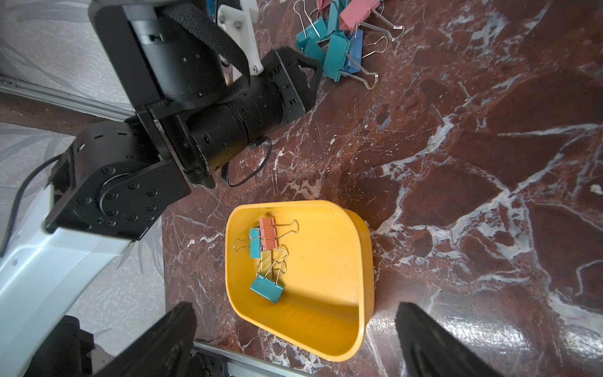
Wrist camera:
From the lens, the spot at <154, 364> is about 2.7 inches away.
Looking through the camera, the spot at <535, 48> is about 7.4 inches away.
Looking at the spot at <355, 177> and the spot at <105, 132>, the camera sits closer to the spot at <105, 132>.
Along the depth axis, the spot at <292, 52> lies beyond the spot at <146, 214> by 2.3 inches.
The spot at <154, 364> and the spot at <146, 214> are 5.2 inches apart.
